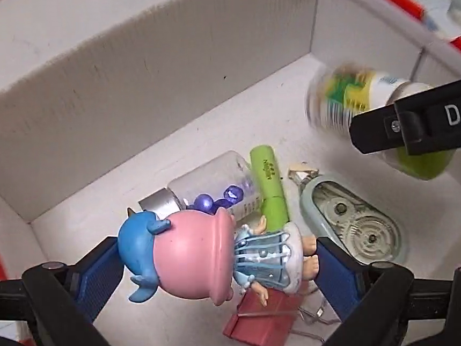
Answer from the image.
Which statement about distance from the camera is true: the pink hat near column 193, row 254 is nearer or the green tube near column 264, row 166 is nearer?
the pink hat is nearer
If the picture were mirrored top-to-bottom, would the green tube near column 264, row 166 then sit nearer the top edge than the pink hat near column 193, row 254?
no
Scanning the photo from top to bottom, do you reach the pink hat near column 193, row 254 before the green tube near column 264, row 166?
no
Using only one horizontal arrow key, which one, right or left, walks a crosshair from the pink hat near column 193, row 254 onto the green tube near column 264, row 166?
right
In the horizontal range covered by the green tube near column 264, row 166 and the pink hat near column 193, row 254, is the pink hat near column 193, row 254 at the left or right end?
left
